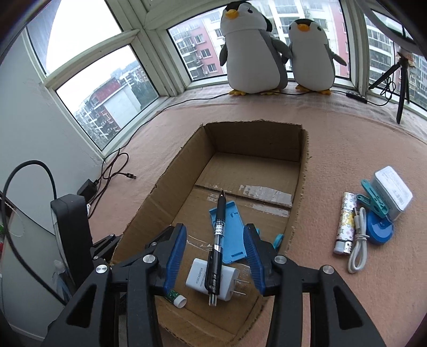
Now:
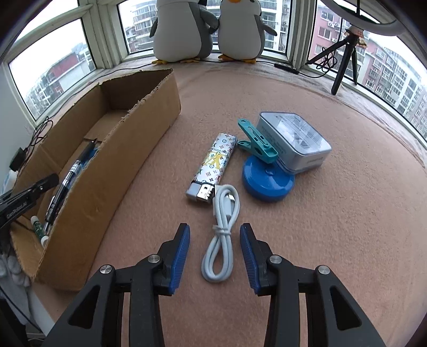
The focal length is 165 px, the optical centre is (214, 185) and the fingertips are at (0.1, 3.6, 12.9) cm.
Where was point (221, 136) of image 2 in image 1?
[348, 196]
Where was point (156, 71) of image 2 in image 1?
[287, 125]
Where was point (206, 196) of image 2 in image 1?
[349, 251]
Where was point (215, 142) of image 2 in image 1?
[345, 202]
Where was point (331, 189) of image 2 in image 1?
[410, 227]
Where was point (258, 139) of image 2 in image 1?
[377, 199]
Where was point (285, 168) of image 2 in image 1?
[389, 219]
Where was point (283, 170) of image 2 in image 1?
[388, 221]
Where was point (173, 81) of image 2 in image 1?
[306, 136]
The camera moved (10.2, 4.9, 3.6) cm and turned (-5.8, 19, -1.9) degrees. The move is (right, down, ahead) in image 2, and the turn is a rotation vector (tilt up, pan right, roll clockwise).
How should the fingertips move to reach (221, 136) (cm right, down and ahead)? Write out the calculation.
Same point in image 1: (348, 196)
Lens distortion: too large to triangulate
Depth by eye ≈ 17.2 cm
Right of the camera = (x - centre x) * depth / focal length = (221 - 214) * 17.2 / 165 = 0.7 cm
Down from the camera = (y - centre y) * depth / focal length = (136 - 185) * 17.2 / 165 = -5.1 cm
Offset = (right, down, depth) - fingertips = (0.7, -5.1, 17.2) - (0.1, 3.6, 12.9) = (0.6, -8.7, 4.3) cm
Between the fingers? no
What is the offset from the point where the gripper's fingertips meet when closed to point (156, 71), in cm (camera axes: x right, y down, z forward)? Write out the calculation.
Same point in image 1: (287, 125)
Lens distortion: too large to triangulate
Depth by eye ≈ 16.7 cm
Right of the camera ≈ -7.5 cm
Down from the camera ≈ -14.7 cm
Offset = (right, down, depth) - fingertips = (-7.5, -14.7, 16.7) - (0.1, 3.6, 12.9) = (-7.6, -18.3, 3.8) cm
Between the fingers? no
